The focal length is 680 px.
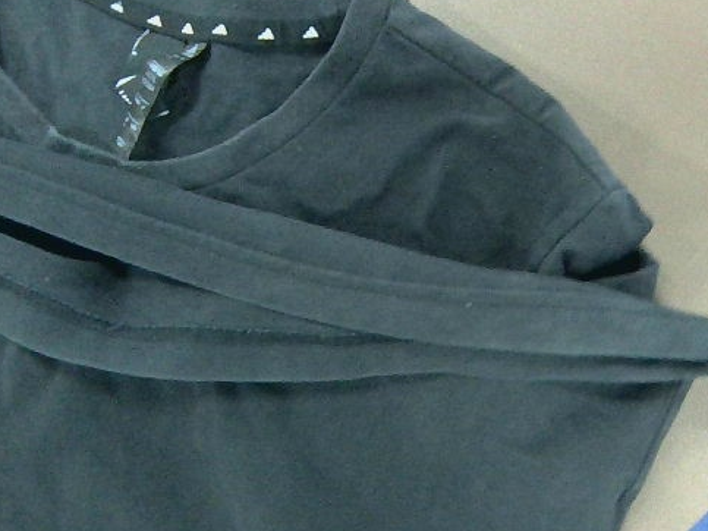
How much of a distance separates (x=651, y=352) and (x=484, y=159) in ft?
0.333

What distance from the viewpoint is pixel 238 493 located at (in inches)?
11.13

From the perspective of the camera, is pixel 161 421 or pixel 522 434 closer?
pixel 522 434

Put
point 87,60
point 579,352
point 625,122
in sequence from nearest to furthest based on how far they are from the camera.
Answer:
point 579,352 < point 625,122 < point 87,60

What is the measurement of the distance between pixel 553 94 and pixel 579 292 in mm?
87

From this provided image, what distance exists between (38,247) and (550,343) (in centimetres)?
21.5

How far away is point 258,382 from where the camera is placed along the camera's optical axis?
283mm

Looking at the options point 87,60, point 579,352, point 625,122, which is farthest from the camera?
point 87,60

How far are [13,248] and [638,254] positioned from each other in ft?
0.854

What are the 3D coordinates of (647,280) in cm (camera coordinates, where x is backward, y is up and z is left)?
(-26.7, -0.6, -11.8)

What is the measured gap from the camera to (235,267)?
27.5 centimetres

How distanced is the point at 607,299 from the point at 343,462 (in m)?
0.124

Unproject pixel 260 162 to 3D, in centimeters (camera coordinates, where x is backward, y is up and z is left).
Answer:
(-29.3, 4.4, 4.0)

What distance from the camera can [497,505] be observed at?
0.882ft

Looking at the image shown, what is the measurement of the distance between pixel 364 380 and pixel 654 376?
0.114 metres

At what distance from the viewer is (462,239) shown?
0.928ft

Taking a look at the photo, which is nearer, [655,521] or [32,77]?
[655,521]

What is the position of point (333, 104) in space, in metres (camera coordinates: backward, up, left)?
(-0.289, 0.068, 0.009)

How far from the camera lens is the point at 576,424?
0.267 meters

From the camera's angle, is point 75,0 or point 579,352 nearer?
point 579,352

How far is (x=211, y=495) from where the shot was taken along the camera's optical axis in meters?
0.286

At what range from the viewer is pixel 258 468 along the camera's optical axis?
0.922 feet

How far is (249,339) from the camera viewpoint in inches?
11.06
